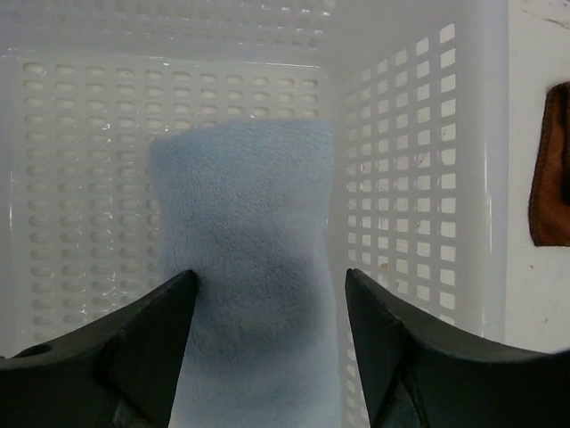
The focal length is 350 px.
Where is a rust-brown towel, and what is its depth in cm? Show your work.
Location: (549, 207)
Edges: (549, 92), (549, 245)
Apparent span = 245 - 92 = 153 px
Real span ≈ 11.5 cm
Distance = focal length * real span / apparent span = 350 * 11.5 / 153 = 26.3 cm
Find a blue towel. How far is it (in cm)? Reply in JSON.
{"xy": [242, 187], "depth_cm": 13.2}
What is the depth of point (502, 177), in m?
0.26
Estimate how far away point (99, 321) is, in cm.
9.2
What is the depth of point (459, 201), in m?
0.14
